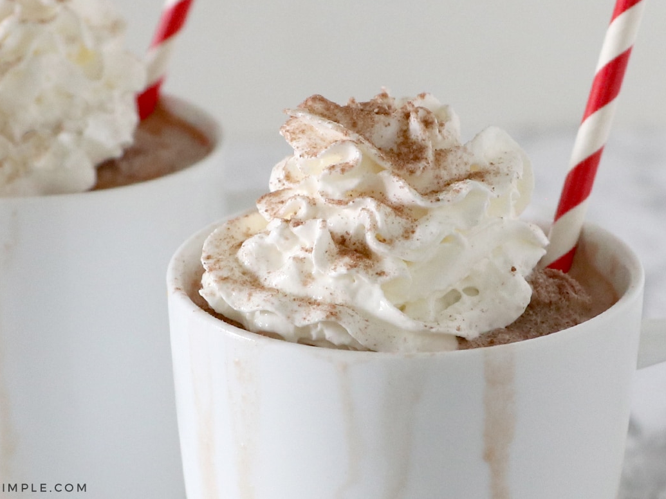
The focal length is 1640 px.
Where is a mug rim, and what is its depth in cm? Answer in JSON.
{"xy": [359, 355], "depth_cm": 27.6}
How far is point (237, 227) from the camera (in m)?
0.316
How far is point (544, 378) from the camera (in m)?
0.278
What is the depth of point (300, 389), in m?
0.280
